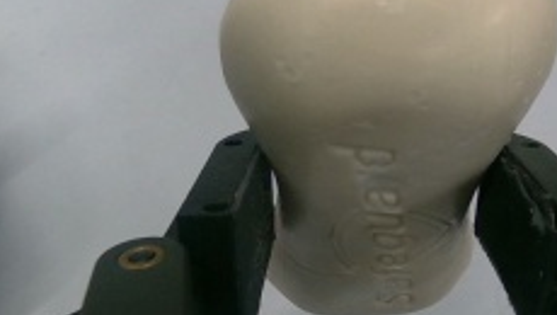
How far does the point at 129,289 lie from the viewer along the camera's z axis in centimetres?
7.1

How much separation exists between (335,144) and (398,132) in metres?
0.010

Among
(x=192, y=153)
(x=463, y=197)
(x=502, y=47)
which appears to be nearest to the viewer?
(x=502, y=47)

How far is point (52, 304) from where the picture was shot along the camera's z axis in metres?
0.201

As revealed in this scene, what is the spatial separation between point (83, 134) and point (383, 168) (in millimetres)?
168

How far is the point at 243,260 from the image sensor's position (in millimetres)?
84

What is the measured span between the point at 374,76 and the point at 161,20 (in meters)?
0.185

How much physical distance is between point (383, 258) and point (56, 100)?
17.8 cm

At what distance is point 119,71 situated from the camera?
23.5 centimetres

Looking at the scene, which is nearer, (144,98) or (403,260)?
(403,260)

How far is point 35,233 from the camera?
212 millimetres

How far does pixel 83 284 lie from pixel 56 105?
76 millimetres

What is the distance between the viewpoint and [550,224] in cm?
7.5

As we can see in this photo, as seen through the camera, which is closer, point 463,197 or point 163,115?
point 463,197

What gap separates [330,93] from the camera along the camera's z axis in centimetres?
7.9

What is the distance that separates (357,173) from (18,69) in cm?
19.6

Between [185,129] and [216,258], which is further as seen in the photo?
[185,129]

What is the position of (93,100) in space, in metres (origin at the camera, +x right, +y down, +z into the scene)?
(-0.076, -0.023, 0.231)

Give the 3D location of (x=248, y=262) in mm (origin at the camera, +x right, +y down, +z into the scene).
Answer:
(-5, 17, 86)

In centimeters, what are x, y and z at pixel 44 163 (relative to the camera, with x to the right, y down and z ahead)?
(-9.2, 0.3, 22.2)

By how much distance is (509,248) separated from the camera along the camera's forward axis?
89 mm

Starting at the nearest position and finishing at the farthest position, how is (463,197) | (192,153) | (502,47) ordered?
(502,47)
(463,197)
(192,153)

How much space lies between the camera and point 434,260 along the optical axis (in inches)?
3.96
